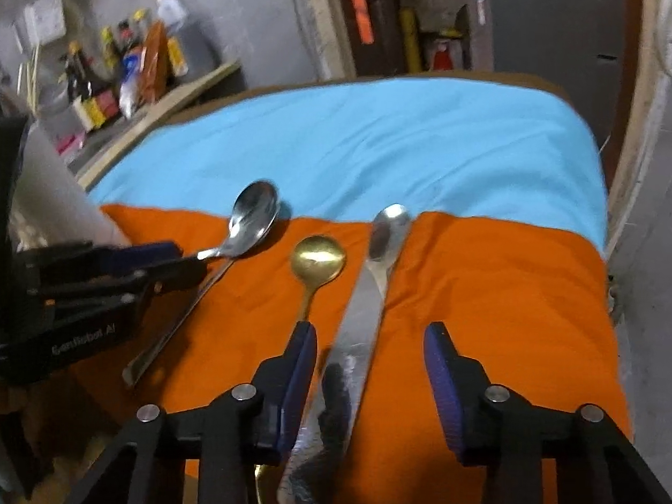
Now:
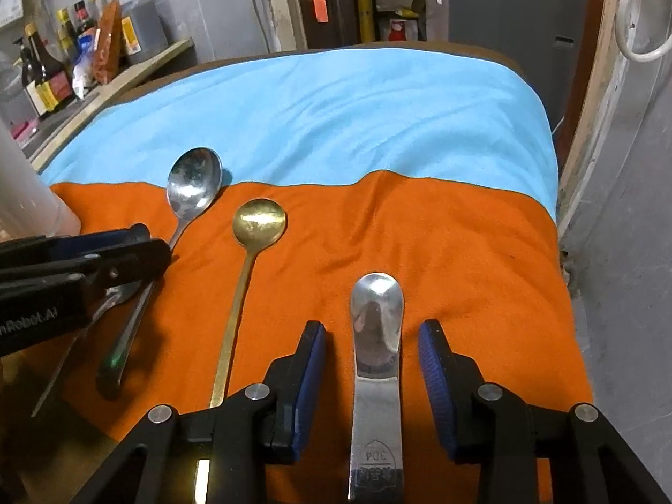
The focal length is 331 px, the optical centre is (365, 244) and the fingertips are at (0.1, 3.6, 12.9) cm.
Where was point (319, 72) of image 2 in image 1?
[370, 104]
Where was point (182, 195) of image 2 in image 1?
[243, 228]
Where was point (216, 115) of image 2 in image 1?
[269, 146]
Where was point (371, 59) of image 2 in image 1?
[421, 90]
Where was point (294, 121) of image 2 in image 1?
[349, 157]
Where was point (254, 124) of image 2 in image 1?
[308, 157]
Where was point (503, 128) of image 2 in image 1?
[554, 164]
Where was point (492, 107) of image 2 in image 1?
[542, 141]
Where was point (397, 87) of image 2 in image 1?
[449, 120]
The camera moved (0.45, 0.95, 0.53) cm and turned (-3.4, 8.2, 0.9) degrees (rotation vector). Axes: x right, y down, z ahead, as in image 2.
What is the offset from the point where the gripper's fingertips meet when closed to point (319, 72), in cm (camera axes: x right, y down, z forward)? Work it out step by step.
Same point in image 1: (370, 104)
Lens distortion: too large to triangulate
Depth ≈ 23.7 cm
Right of the camera ≈ -3.7 cm
Down from the camera ≈ -13.9 cm
Offset = (right, down, depth) − fingertips = (-3.7, -13.9, 23.7) − (0.1, 3.6, 12.9) = (-3.8, -17.5, 10.8) cm
Between the fingers? no
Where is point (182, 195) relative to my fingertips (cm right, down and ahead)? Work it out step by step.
Same point in image 1: (243, 228)
Lens distortion: too large to triangulate
Depth ≈ 17.2 cm
Right of the camera ≈ -10.8 cm
Down from the camera ≈ -2.9 cm
Offset = (right, down, depth) − fingertips = (-10.8, -2.9, 17.2) − (0.1, 3.6, 12.9) = (-10.9, -6.5, 4.3) cm
Between the fingers? no
